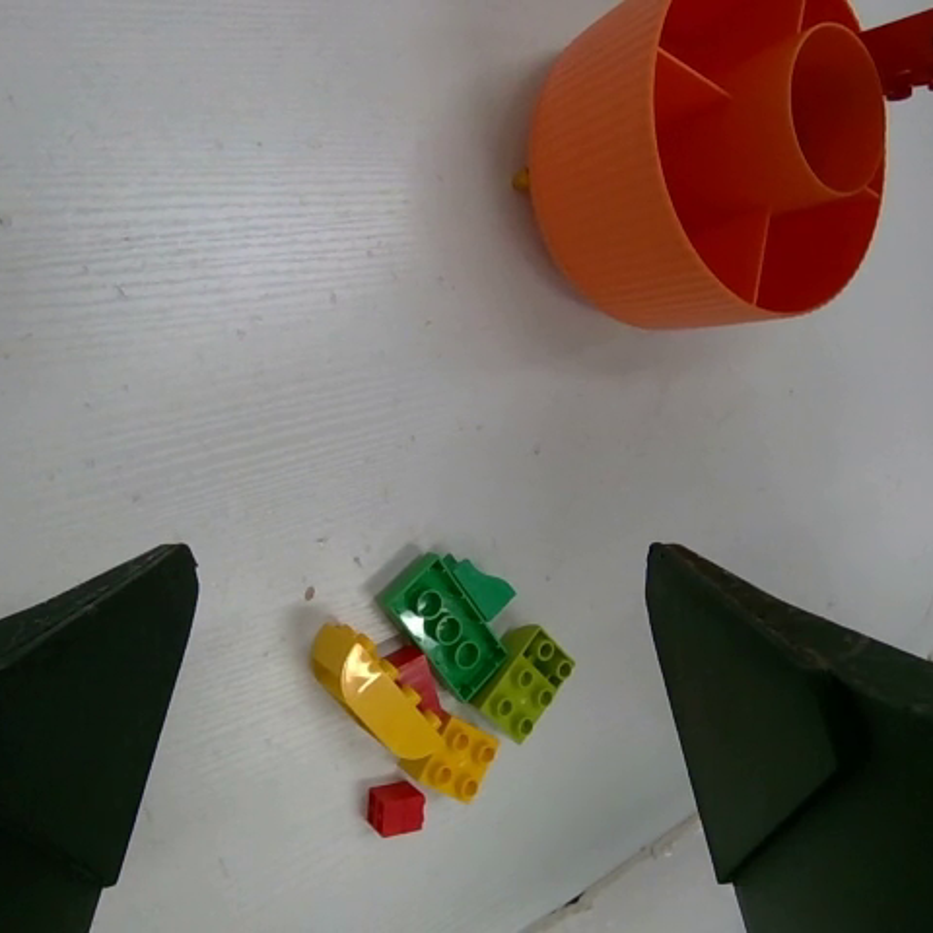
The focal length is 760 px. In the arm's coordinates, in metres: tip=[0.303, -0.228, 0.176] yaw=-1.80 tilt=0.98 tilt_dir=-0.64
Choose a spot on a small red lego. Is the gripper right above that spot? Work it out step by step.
Small red lego: pixel (393, 811)
Spot straight below the gripper: (214, 513)
Gap right in the image ≈ 0.070 m
Gap up in the image ≈ -0.130 m
Image right, in the arm's axes = (cos(yaw), sin(yaw)) = (cos(-1.80), sin(-1.80)) = (-0.227, -0.974)
Image up, in the arm's axes = (-sin(yaw), cos(yaw)) = (0.974, -0.227)
Move = gap right * image right + gap up * image up = 0.070 * (-0.227, -0.974) + (-0.130) * (0.974, -0.227) = (-0.143, -0.039) m
Goal = tip + move = (0.303, -0.228) + (-0.143, -0.039) = (0.160, -0.267) m
Length of the move = sqrt((-0.143)^2 + (-0.039)^2) = 0.148 m
Lined up (within 0.02 m)? 0.148 >= 0.02, so no
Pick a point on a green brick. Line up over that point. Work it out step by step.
Green brick: pixel (428, 601)
Spot straight below the gripper: (214, 513)
Gap right in the image ≈ 0.090 m
Gap up in the image ≈ -0.043 m
Image right, in the arm's axes = (cos(yaw), sin(yaw)) = (cos(-1.80), sin(-1.80)) = (-0.227, -0.974)
Image up, in the arm's axes = (-sin(yaw), cos(yaw)) = (0.974, -0.227)
Move = gap right * image right + gap up * image up = 0.090 * (-0.227, -0.974) + (-0.043) * (0.974, -0.227) = (-0.062, -0.078) m
Goal = tip + move = (0.303, -0.228) + (-0.062, -0.078) = (0.241, -0.306) m
Length of the move = sqrt((-0.062)^2 + (-0.078)^2) = 0.100 m
Lined up already (within 0.02 m)? 0.100 >= 0.02, so no
